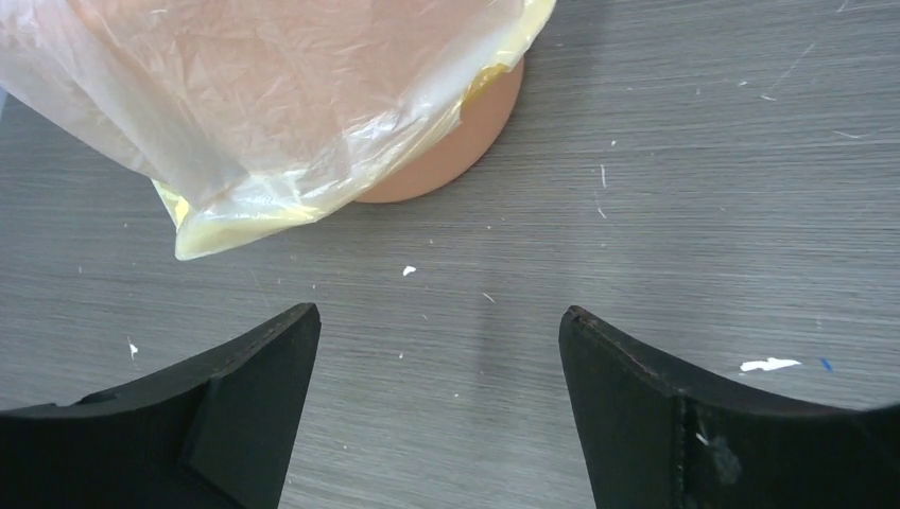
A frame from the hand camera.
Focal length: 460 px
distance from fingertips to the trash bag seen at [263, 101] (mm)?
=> 109 mm
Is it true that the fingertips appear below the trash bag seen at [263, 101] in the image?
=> yep
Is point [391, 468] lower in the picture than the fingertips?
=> yep
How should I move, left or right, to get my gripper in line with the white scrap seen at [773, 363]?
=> right
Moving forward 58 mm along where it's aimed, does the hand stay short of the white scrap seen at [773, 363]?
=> nope
